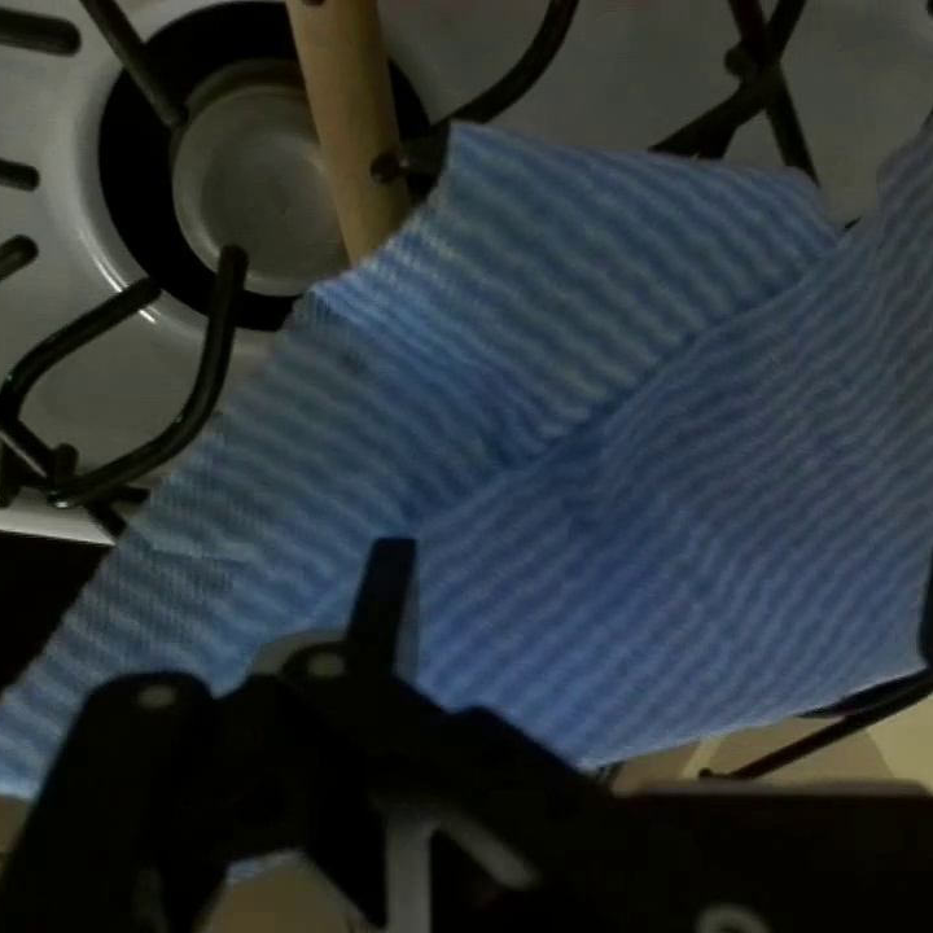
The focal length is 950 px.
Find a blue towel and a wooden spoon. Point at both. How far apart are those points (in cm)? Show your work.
Blue towel: at (691, 518), depth ~ 17.6 cm
Wooden spoon: at (350, 122), depth ~ 26.1 cm
Gap in the image plane ~ 12.9 cm
Depth gap = 26.1 - 17.6 = 8.5 cm
Distance = sqrt(gap in the image plane**2 + depth gap**2) = sqrt(12.9**2 + 8.5**2) = 15.4 cm
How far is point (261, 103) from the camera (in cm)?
26.7
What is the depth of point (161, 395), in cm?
32.3
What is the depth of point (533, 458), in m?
0.170
